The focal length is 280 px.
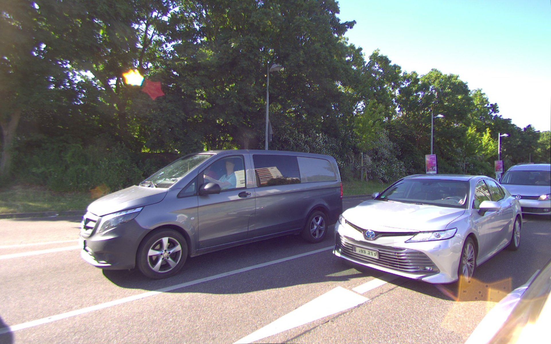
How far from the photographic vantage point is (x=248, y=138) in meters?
16.5

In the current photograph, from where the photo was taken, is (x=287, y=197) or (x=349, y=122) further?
(x=349, y=122)

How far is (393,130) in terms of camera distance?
2991 cm

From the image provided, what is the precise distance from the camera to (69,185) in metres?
11.3

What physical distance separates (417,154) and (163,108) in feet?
86.8

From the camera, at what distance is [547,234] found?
6.75 m

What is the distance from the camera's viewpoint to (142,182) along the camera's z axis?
17.1 ft

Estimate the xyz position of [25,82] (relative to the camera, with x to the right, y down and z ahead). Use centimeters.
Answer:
(-860, -291, 994)

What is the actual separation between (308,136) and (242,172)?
16696 millimetres

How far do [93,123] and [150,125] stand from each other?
6604 millimetres

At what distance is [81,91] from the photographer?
36.7 ft

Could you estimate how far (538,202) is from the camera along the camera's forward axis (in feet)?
29.2

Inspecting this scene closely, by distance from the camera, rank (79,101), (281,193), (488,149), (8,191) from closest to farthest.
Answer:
(281,193) < (8,191) < (79,101) < (488,149)

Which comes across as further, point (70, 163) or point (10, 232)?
point (70, 163)

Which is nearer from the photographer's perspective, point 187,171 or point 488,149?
point 187,171

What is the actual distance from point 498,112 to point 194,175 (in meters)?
58.5

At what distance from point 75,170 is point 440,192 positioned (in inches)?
518

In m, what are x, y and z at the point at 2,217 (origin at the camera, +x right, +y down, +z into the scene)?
(-8.01, 1.40, 8.47)

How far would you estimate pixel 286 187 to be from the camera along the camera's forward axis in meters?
5.38

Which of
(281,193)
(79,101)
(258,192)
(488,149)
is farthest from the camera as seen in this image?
(488,149)

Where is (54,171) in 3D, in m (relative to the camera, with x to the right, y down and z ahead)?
(-8.80, 0.10, 11.53)

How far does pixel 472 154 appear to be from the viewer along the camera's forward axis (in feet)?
118

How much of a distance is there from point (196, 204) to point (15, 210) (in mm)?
8113
